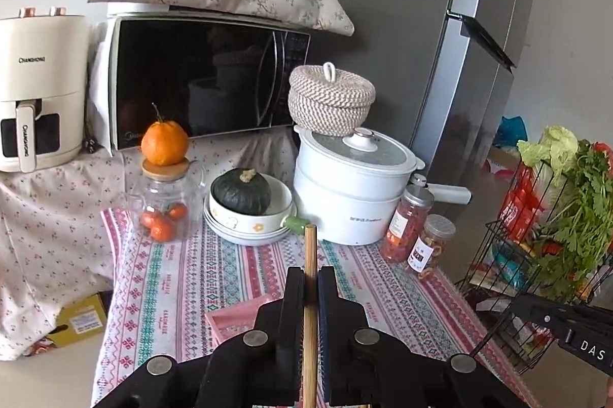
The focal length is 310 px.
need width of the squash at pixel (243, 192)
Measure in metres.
0.106 metres.

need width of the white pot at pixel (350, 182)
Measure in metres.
0.209 metres.

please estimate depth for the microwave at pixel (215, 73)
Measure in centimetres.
58.5 centimetres.

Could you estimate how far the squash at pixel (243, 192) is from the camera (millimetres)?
520 millimetres.

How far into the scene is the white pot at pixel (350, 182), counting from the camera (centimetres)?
52.5 centimetres.

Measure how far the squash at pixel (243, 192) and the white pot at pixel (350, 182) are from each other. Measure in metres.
0.182 metres.

